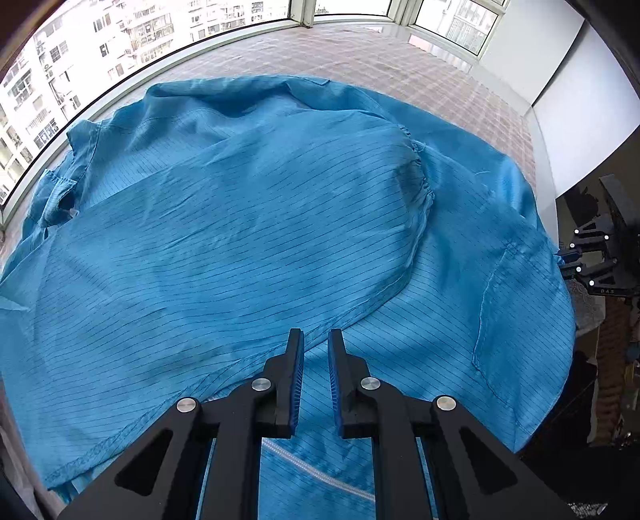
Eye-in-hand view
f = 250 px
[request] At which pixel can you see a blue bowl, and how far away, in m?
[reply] no blue bowl visible
